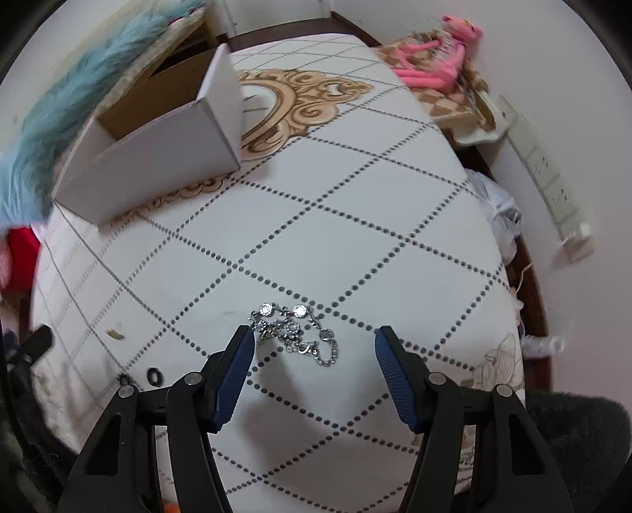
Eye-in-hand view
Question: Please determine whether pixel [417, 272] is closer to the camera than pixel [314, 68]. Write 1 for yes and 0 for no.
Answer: 1

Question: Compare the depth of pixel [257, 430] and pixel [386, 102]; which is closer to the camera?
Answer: Pixel [257, 430]

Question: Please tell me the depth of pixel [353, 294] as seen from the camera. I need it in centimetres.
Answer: Approximately 13.4 centimeters

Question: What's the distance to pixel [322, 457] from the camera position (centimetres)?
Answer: Approximately 10.7 centimeters

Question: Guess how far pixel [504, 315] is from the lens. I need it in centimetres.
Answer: Approximately 11.7 centimeters

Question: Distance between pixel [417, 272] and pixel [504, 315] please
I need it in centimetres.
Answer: Approximately 6.8 centimeters

